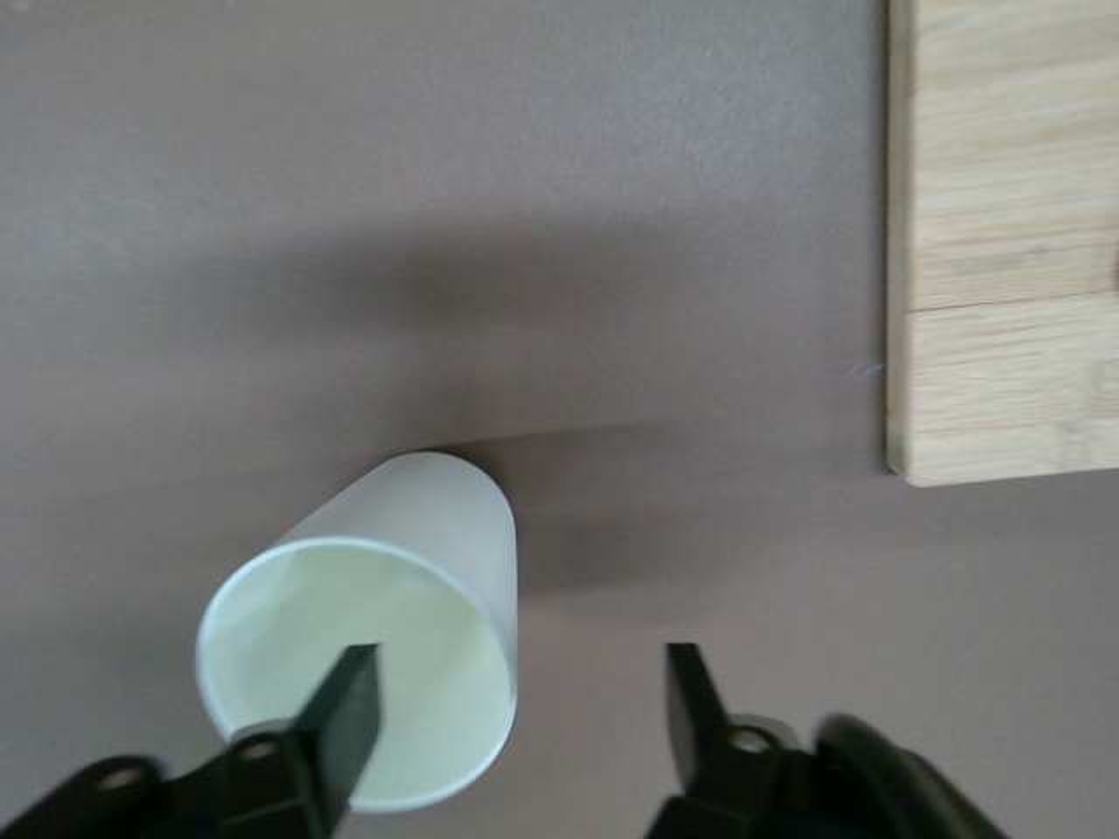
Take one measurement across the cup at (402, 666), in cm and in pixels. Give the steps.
Actual span ≈ 7.3 cm
Opposite edges: (296, 526), (481, 771)
Apparent span = √((481 − 296)² + (771 − 526)²) = 307 px
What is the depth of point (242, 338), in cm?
21.6
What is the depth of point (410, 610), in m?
0.215
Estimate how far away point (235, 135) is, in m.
0.197
